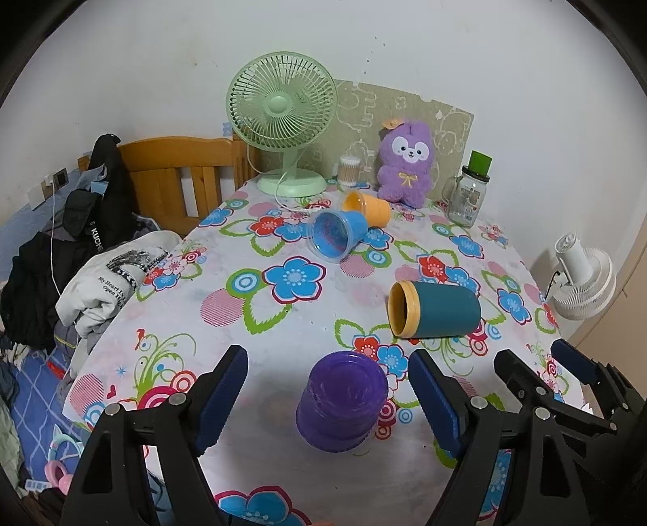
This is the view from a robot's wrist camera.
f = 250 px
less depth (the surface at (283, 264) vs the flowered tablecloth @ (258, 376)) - the flowered tablecloth @ (258, 376)
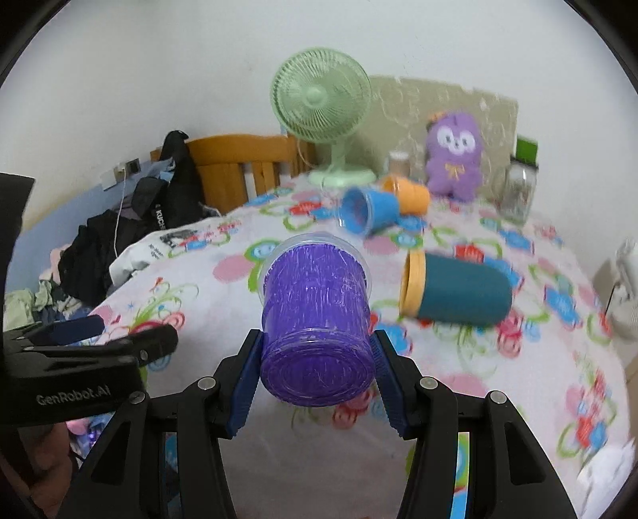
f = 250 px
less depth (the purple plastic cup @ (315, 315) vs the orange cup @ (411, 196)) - the purple plastic cup
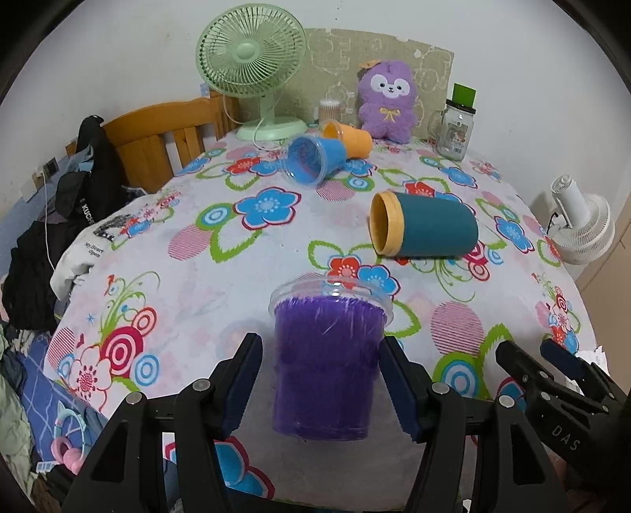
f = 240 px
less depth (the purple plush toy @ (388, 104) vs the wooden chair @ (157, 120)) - the purple plush toy
